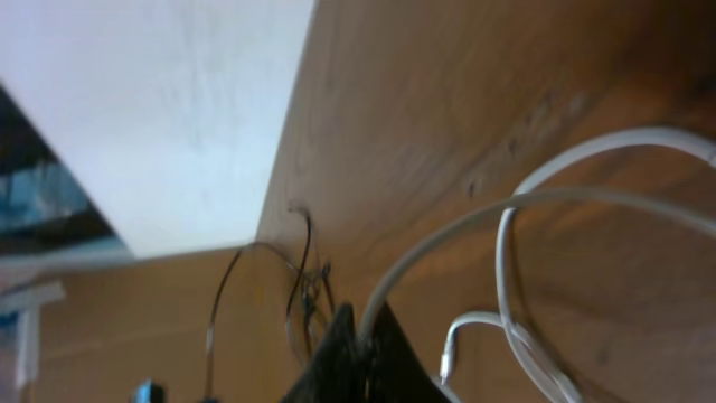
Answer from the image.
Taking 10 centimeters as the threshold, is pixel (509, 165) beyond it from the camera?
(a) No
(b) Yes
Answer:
(b) Yes
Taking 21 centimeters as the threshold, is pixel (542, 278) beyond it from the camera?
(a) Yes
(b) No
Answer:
(b) No
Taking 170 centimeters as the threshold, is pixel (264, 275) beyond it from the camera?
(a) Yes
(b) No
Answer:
(b) No
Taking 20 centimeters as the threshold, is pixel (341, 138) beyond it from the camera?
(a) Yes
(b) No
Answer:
(a) Yes
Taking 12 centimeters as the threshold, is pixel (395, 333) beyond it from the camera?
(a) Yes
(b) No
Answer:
(b) No
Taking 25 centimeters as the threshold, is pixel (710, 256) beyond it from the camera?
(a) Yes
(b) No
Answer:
(b) No
